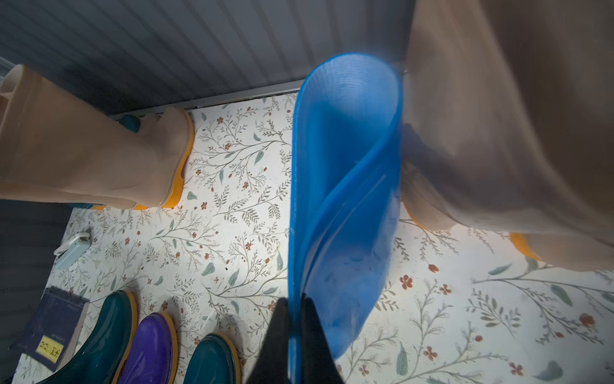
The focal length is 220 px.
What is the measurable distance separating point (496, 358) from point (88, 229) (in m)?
0.879

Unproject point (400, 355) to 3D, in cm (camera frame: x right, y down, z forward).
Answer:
(13.6, 20.4, 28.3)

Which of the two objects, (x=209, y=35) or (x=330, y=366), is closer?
(x=330, y=366)

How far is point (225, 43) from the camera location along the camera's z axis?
0.418m

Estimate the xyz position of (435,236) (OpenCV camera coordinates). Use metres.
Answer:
(0.195, 0.063, 0.303)

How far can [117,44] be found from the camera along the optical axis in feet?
1.469

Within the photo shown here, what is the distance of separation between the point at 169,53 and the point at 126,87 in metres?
0.233

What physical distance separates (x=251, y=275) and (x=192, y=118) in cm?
40.0

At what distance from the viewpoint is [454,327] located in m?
0.271

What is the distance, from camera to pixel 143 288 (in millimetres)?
467

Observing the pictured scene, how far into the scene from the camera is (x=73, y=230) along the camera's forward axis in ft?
2.028

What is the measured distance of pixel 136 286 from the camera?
0.476 m

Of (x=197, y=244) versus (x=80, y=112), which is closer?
(x=80, y=112)

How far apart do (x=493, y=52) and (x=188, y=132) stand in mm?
554

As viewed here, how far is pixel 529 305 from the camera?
253 mm

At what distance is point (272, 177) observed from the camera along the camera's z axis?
16.64 inches

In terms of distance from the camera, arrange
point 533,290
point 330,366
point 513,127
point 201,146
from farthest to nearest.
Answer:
point 201,146 > point 533,290 > point 513,127 > point 330,366

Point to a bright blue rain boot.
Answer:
(346,199)
